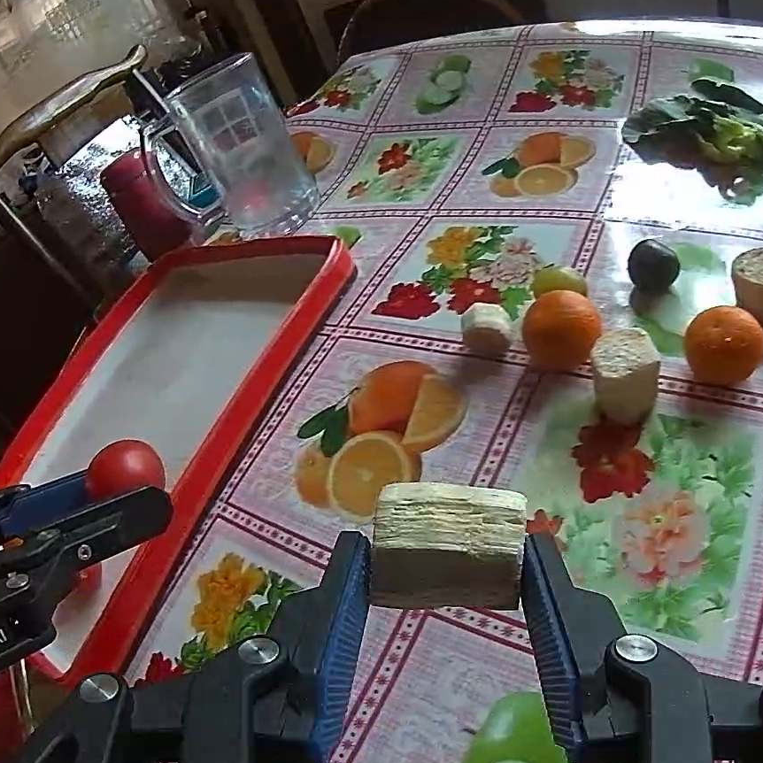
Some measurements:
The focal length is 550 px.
breadth of the beige cut chunk @ (x=444, y=542) = 3.1 centimeters
range to the red tomato @ (x=125, y=466) = 17.1 centimeters
camera range to the red-rimmed tray @ (x=194, y=350) = 34.7 centimeters
camera depth of the beige cut chunk @ (x=444, y=542) = 10.9 centimeters
